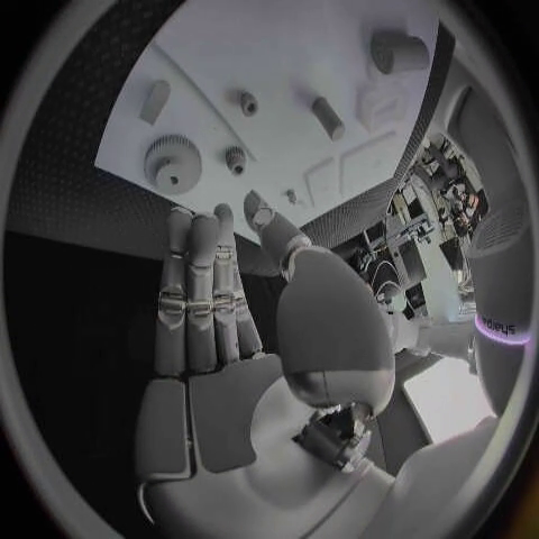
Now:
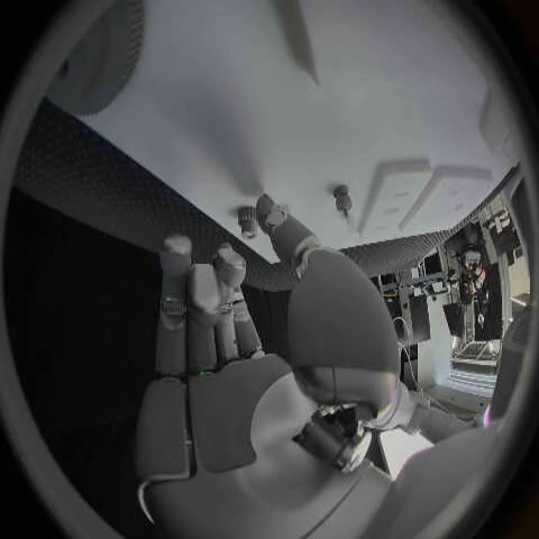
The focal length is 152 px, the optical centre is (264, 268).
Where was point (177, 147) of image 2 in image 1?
[210, 199]
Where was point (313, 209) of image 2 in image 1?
[279, 205]
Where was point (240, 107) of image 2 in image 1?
[236, 179]
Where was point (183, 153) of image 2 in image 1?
[212, 201]
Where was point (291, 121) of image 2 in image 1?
[257, 176]
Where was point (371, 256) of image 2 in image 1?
[337, 219]
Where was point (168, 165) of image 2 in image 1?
[205, 207]
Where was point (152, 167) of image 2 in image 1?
[196, 210]
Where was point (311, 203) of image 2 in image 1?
[277, 203]
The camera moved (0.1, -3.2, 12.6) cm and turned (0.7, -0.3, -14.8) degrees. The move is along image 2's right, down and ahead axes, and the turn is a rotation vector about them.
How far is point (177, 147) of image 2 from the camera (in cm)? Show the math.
In image 1: (210, 199)
Lens distortion: too large to triangulate
Depth ≈ 7.6 cm
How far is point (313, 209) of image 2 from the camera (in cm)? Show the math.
In image 1: (279, 205)
Lens distortion: too large to triangulate
Depth ≈ 14.7 cm
